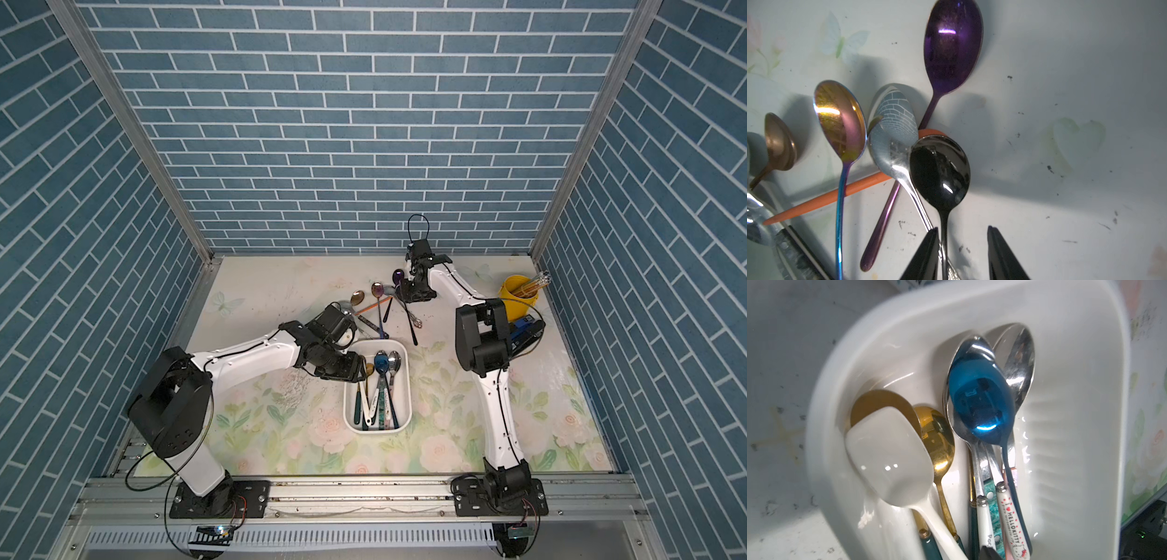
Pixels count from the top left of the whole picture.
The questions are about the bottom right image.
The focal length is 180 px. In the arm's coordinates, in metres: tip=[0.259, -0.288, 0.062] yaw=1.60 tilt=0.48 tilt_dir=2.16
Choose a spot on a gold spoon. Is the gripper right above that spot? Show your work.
Gold spoon: at (937, 438)
Spot straight below the gripper: (913, 515)
Offset right in the picture ≈ 0.020 m
Offset up in the picture ≈ 0.044 m
Picture right, in the arm's axes = (cos(yaw), sin(yaw)) = (cos(1.60), sin(1.60)) = (-0.029, 1.000)
Picture up, in the arm's axes = (-sin(yaw), cos(yaw)) = (-1.000, -0.029)
Move = offset right × picture right + offset up × picture up = 0.020 × (-0.029, 1.000) + 0.044 × (-1.000, -0.029) = (-0.045, 0.019) m
Target = tip + move = (0.259, -0.288) + (-0.045, 0.019) = (0.214, -0.269) m
Distance to move = √((-0.045)² + 0.019²) = 0.049 m
Lined up (within 0.02 m)? 0.049 ≥ 0.02, so no
